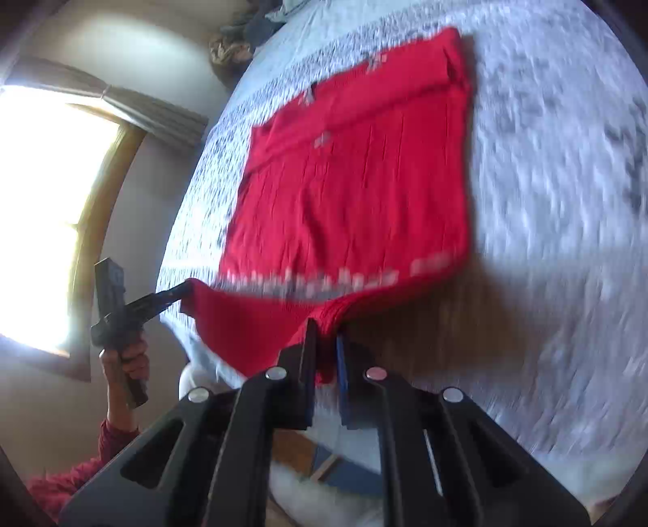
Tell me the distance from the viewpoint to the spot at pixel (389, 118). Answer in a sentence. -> From where the picture was taken, the spot at pixel (389, 118) is about 276mm away.
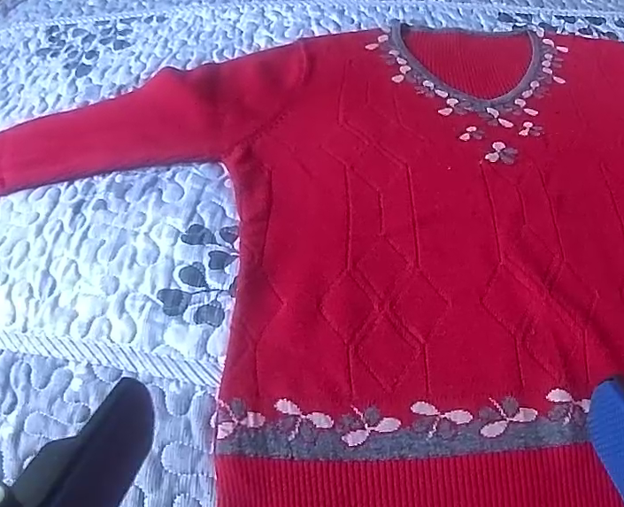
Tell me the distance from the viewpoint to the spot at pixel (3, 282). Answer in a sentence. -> From where the picture was taken, the spot at pixel (3, 282) is about 388mm away.
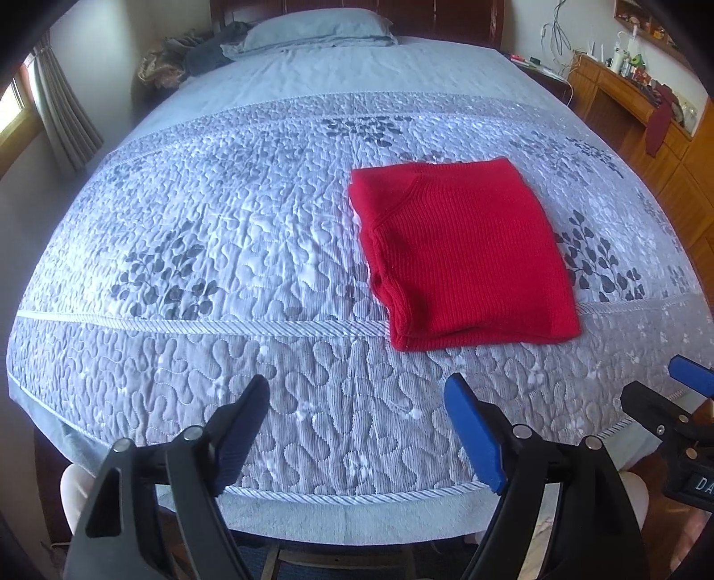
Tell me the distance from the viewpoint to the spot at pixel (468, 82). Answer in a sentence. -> From where the picture was taken, the spot at pixel (468, 82) is about 609mm away.
